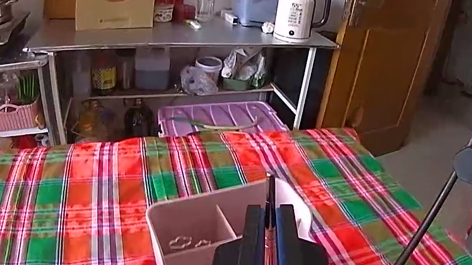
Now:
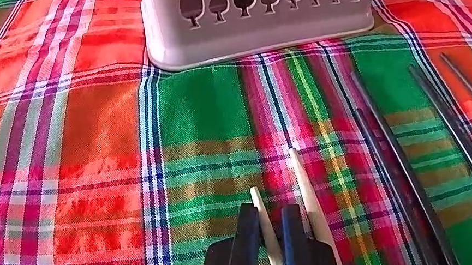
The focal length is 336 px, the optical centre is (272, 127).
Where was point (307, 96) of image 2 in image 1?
out of view
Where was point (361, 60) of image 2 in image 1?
out of view
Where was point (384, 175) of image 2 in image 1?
out of view
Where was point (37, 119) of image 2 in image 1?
out of view
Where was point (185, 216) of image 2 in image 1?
out of view
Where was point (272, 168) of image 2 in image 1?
out of view
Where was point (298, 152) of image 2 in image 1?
out of view
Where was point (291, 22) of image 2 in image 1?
out of view
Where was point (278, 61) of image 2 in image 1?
out of view
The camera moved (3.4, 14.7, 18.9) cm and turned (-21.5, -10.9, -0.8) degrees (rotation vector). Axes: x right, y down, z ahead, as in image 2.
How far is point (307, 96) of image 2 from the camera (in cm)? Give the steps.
Same point in image 1: out of view, so can't triangulate
Depth ~ 16.6 cm
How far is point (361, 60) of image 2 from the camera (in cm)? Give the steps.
Same point in image 1: out of view, so can't triangulate
Depth ~ 18.6 cm
